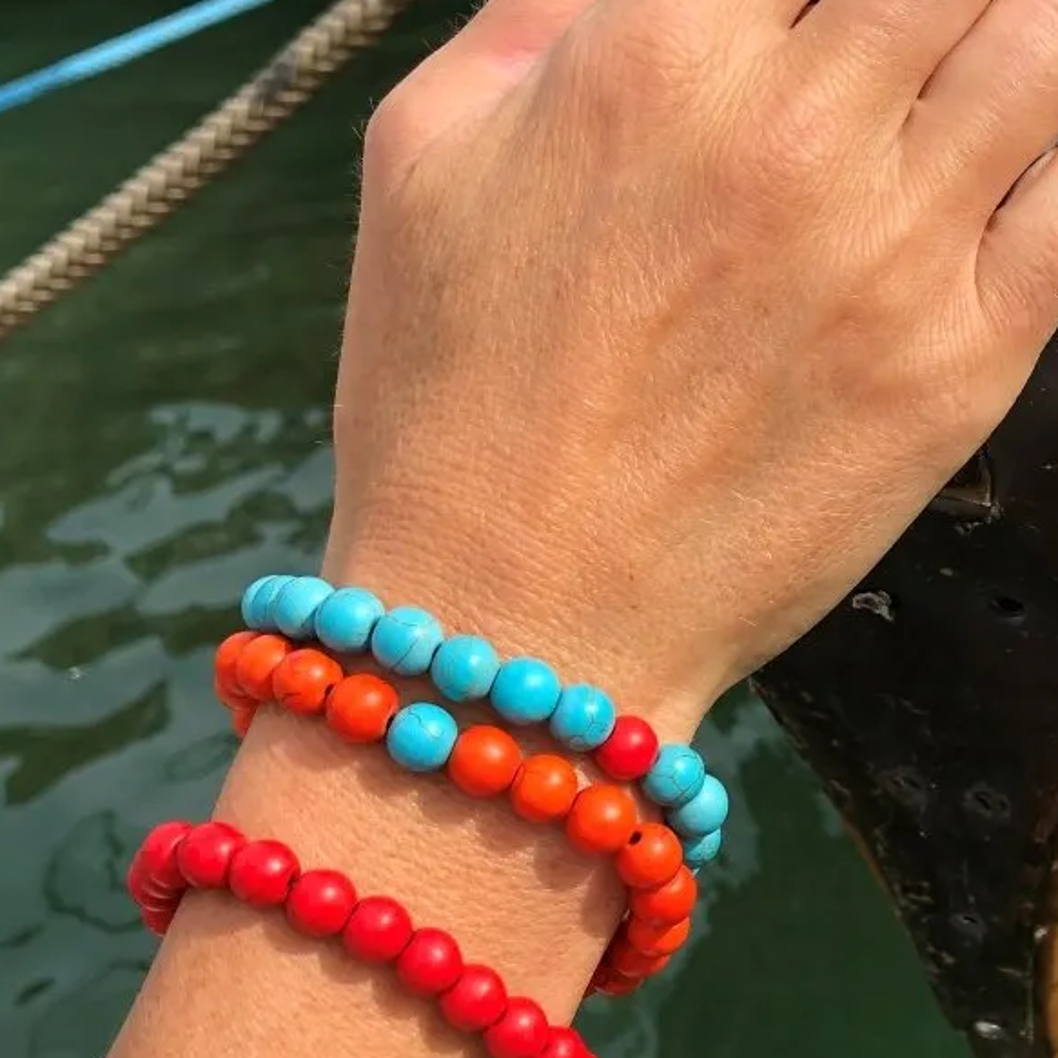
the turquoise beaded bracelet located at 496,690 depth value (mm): 373
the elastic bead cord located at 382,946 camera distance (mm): 366
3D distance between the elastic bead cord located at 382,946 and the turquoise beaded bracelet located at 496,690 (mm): 33
